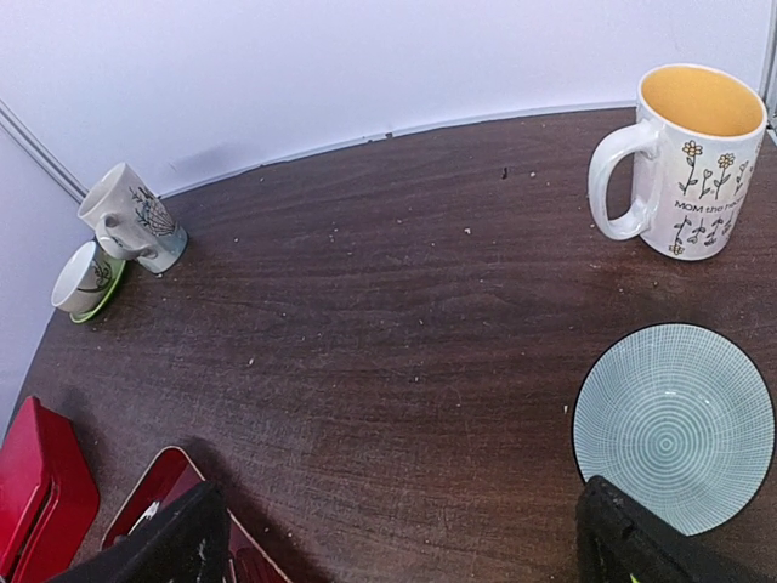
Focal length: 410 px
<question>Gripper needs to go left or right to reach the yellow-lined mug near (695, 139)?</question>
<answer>Right.</answer>
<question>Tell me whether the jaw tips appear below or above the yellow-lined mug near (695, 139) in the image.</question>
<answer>Below.</answer>
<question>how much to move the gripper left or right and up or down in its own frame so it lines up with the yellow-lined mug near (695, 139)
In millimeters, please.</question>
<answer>162 millimeters to the right and 92 millimeters up.</answer>
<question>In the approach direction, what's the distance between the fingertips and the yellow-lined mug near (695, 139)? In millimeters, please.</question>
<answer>130 millimeters.</answer>
